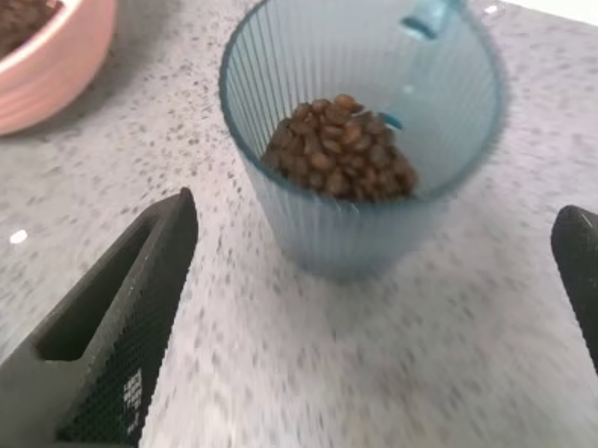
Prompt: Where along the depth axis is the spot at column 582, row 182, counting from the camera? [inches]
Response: It's roughly 9.8 inches from the lens.

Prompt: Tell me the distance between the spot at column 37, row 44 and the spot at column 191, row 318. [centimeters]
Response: 12.7 centimeters or so.

